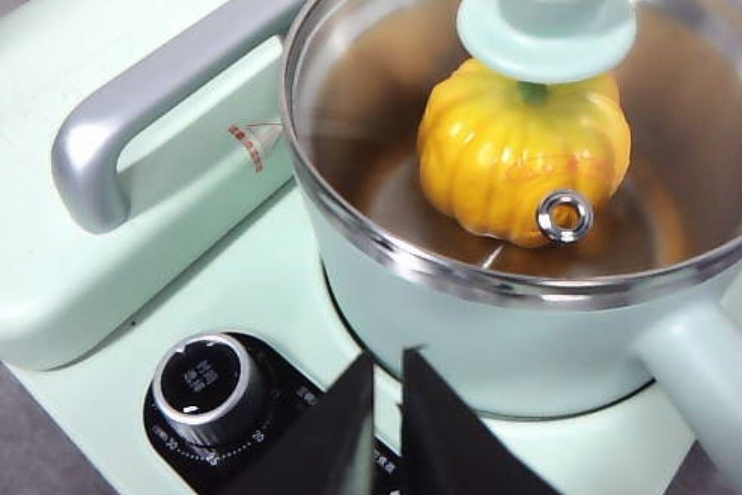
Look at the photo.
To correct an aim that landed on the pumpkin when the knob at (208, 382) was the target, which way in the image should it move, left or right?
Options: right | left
left

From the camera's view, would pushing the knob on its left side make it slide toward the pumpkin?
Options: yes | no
yes

